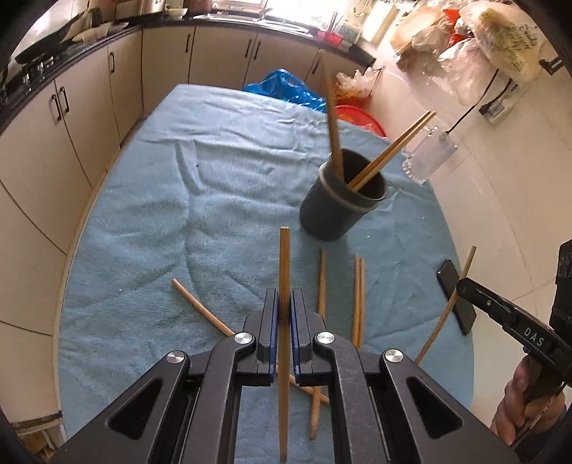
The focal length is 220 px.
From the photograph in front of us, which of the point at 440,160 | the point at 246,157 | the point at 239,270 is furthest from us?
the point at 440,160

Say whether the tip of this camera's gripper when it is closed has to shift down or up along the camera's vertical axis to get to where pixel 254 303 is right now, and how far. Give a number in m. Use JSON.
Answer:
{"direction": "down", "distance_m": 0.036}

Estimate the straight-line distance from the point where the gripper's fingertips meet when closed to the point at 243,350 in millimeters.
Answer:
62

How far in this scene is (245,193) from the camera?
0.29 meters

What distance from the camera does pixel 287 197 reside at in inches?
12.36

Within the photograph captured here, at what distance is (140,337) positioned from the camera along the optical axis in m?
0.17

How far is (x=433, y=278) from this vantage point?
1.135 ft

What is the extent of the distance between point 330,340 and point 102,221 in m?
0.28

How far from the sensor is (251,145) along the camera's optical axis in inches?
13.47

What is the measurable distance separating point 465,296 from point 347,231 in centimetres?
17.9

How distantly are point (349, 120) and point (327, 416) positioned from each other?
3.291ft

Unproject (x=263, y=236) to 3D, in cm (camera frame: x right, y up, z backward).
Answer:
(-2.6, 0.1, -27.2)

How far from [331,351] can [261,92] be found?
0.84 meters

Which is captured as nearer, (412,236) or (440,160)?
(412,236)

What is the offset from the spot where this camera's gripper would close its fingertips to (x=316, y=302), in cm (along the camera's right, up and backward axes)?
(3.9, -4.3, -12.3)

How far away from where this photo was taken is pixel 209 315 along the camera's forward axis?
0.666ft

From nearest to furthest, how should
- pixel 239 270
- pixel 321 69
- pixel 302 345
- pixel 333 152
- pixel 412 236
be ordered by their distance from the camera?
pixel 302 345 < pixel 333 152 < pixel 239 270 < pixel 412 236 < pixel 321 69

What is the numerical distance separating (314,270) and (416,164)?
42.2 centimetres

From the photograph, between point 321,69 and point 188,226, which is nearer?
point 188,226

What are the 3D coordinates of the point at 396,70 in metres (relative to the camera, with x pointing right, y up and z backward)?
(0.572, 0.853, -0.765)

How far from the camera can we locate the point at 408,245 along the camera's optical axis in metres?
0.36

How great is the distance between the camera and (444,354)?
27.3cm

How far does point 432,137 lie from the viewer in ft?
1.30

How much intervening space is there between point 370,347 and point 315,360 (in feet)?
0.74

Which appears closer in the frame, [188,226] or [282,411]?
[282,411]

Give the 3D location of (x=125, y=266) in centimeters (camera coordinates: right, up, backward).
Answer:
(-17.5, -3.1, -19.5)

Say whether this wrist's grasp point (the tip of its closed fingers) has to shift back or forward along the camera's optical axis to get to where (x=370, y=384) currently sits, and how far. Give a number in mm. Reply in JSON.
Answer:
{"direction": "back", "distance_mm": 70}
